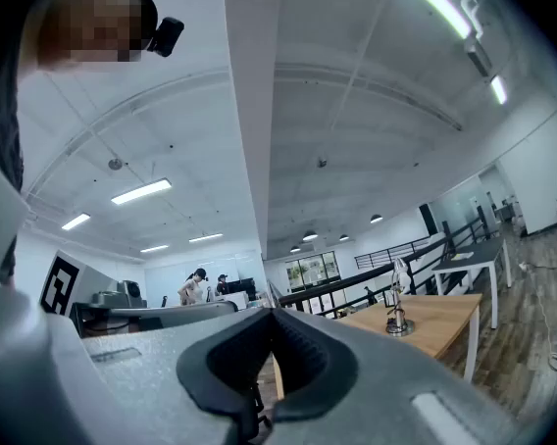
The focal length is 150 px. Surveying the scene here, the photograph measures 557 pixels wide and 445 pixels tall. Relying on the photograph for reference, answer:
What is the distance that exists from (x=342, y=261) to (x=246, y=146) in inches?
319.07

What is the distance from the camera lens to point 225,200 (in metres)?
4.31

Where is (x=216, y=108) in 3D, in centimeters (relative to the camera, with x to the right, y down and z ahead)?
(-91.7, -174.6, 184.1)

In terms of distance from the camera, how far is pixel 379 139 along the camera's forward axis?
9.971 ft

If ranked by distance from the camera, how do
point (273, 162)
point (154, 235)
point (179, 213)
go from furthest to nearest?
point (154, 235)
point (179, 213)
point (273, 162)

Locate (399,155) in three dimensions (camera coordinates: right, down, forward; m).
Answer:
(3.717, -2.111, 3.663)

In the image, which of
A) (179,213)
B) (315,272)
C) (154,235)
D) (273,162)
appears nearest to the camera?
(273,162)

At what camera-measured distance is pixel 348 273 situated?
7.46 m

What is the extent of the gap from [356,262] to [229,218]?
23.617 ft

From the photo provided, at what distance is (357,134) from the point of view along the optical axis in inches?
112.71

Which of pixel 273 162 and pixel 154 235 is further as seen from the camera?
pixel 154 235

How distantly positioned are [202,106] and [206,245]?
492.3 cm

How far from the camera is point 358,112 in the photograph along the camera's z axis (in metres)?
2.31

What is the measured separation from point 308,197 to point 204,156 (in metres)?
3.61

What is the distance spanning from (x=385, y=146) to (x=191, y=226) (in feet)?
22.64

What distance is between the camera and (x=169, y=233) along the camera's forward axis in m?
5.19

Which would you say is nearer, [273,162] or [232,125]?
[232,125]

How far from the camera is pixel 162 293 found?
4.43 meters

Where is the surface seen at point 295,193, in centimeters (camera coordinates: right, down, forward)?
(56.1, -94.7, 478.1)

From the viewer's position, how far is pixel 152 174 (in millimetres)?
2482

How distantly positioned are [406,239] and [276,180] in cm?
599.2

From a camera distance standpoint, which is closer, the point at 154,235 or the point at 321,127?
the point at 321,127

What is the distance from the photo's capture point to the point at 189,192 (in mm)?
3511
